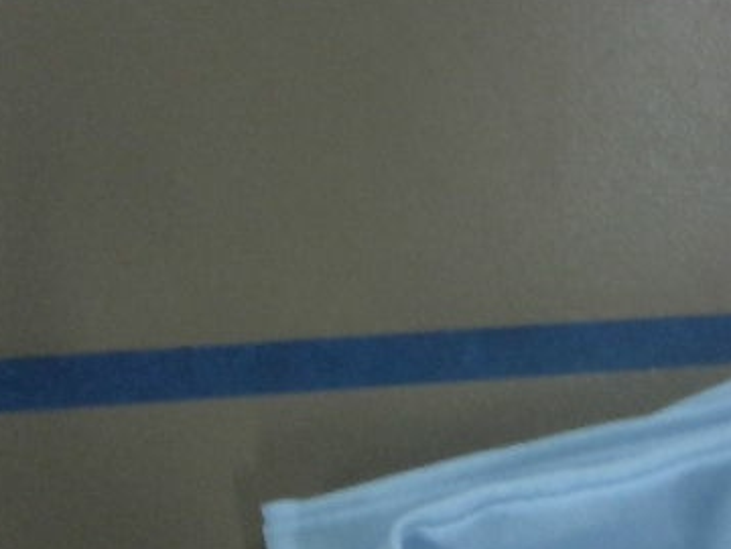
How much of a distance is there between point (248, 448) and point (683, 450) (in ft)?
0.258

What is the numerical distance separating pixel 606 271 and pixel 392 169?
4.8 centimetres

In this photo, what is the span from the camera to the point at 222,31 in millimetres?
205

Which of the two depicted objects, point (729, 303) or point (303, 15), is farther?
point (303, 15)

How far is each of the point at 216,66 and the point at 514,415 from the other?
0.314 ft

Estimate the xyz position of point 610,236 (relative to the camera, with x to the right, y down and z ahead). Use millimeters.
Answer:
(49, -8, 188)

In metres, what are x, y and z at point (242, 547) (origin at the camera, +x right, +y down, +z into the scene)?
(-0.021, 0.048, 0.169)

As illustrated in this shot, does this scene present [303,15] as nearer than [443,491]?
No

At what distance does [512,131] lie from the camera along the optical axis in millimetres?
196

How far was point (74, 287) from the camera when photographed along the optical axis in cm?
18.6

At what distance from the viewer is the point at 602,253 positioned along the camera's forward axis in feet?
0.612

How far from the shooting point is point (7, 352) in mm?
182

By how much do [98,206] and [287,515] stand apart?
0.073 m

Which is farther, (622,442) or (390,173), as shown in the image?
(390,173)

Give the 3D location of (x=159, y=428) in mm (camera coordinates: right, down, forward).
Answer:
(-37, 28, 177)

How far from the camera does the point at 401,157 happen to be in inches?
7.63

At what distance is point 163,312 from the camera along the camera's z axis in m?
0.184

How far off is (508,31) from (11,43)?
10.5cm

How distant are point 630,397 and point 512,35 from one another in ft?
0.269

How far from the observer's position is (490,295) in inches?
7.22

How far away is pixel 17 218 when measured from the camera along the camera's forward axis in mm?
192
